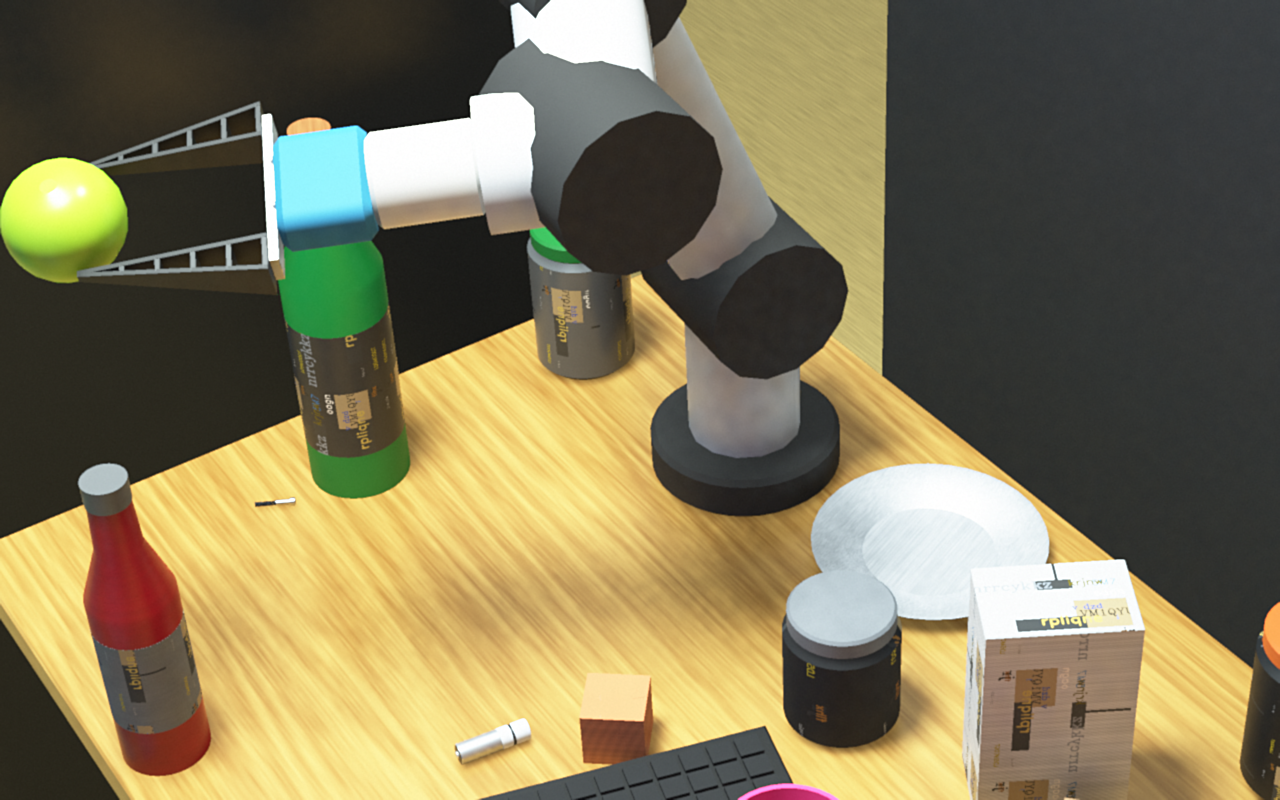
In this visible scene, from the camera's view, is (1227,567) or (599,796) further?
(1227,567)

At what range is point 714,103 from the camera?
1.60m

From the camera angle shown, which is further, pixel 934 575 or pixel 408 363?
pixel 408 363

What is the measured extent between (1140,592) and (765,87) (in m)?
2.52

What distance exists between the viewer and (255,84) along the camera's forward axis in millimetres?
2023

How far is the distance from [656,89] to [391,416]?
1.519 feet

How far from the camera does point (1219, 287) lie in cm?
181.6

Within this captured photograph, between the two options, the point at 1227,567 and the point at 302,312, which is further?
the point at 1227,567

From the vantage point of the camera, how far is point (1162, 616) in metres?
1.68

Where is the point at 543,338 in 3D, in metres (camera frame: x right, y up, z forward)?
(-0.076, 0.049, 1.910)

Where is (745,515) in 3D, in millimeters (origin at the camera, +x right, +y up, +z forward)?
(77, -85, 1776)

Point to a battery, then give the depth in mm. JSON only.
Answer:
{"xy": [492, 741], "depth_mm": 1595}

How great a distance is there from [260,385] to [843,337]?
1502 millimetres

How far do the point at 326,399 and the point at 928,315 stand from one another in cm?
64.9

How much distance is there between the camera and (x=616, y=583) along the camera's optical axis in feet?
5.68

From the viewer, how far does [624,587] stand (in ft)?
5.67

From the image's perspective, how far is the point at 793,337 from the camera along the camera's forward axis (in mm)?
1705

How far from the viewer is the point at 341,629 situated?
1.71m

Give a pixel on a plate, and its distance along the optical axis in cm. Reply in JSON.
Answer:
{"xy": [927, 533], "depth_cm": 175.1}
